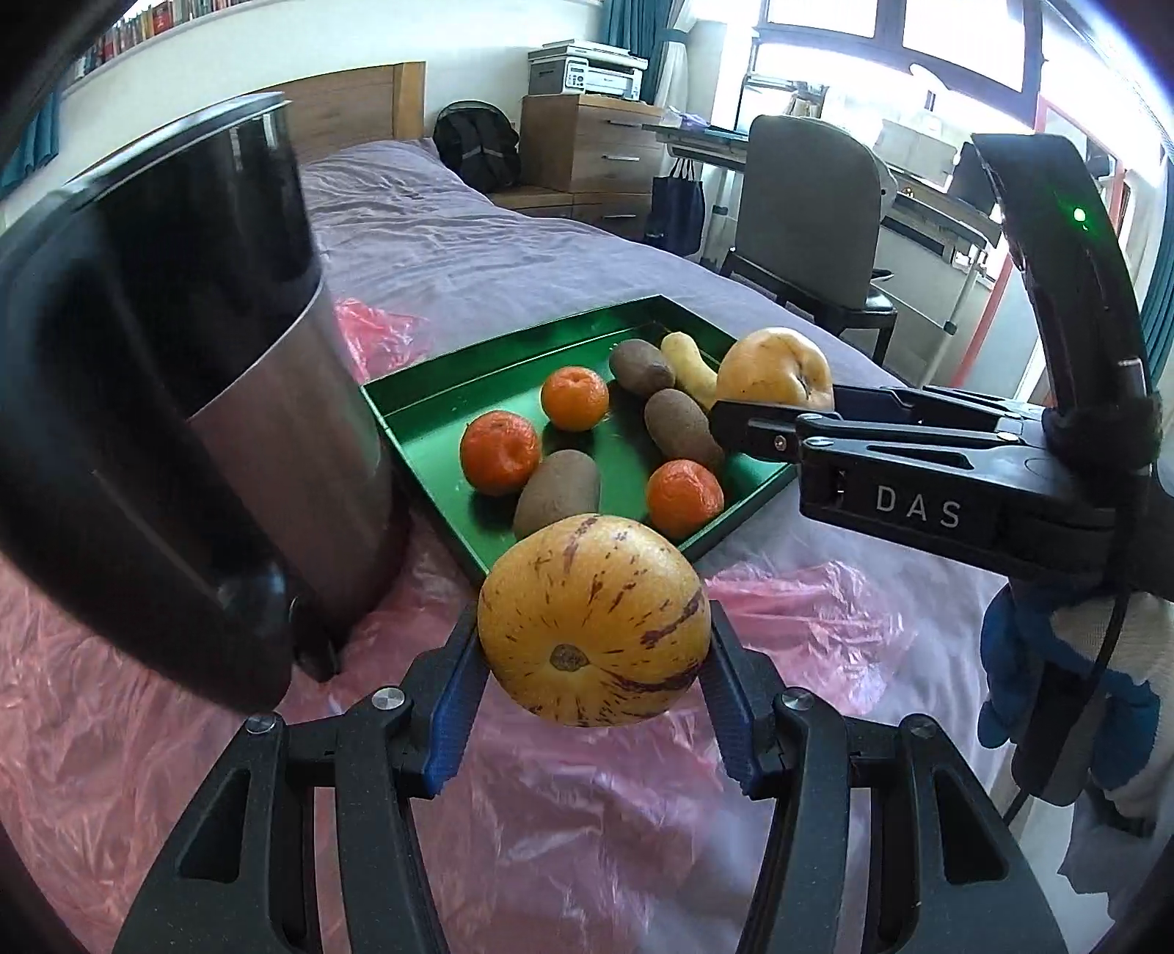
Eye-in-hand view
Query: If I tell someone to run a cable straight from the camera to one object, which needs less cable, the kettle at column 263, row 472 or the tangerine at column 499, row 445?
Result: the kettle
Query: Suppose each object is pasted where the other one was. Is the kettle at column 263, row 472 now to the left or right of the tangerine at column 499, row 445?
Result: right
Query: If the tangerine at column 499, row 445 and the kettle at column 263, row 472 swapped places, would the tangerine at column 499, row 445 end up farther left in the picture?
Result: yes
